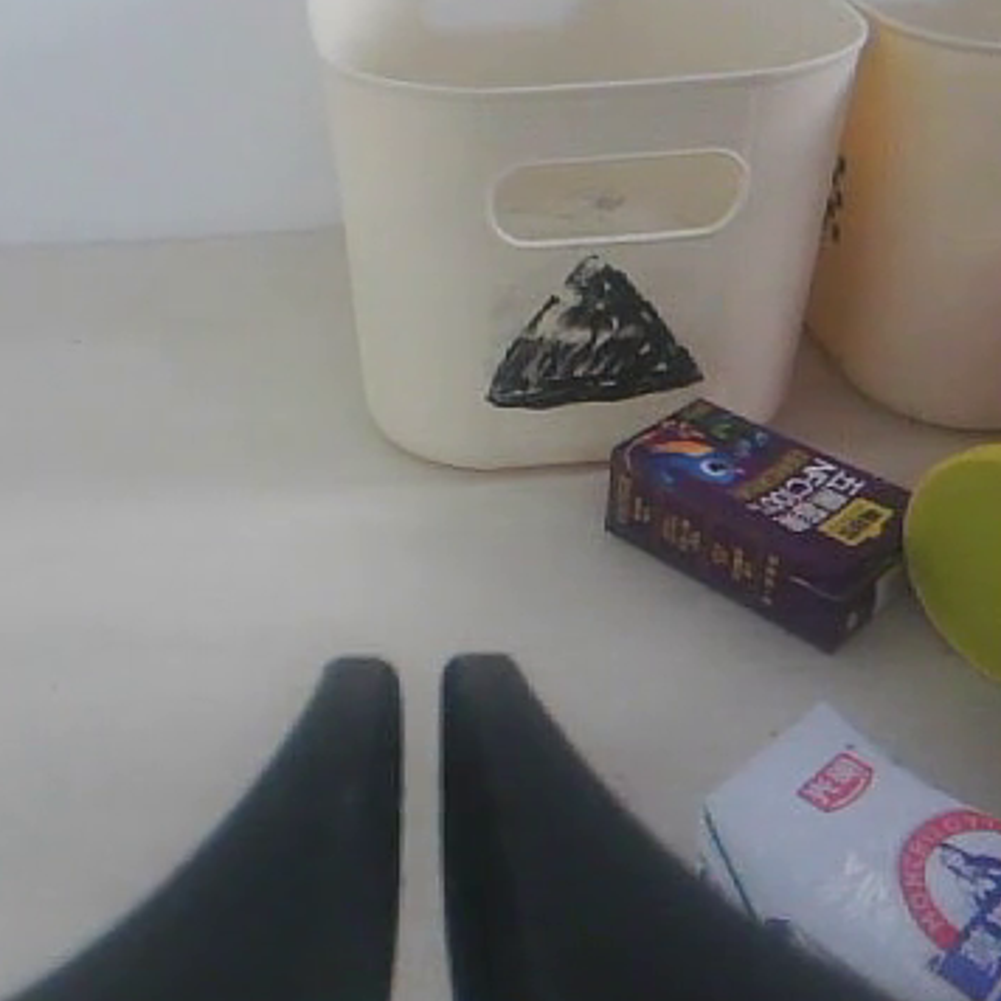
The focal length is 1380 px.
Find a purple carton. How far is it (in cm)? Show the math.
Location: (757, 521)
Edges: (615, 445), (882, 578)
Size in the image = √((882 - 615)² + (578 - 445)²) = 298 px
Real size ≈ 9.4 cm
Distance from the camera = focal length · real size / size in the image = 1380 · 9.4 / 298 = 43.5 cm
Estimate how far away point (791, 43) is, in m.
0.497
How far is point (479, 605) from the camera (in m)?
0.422
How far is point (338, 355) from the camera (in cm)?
56.6
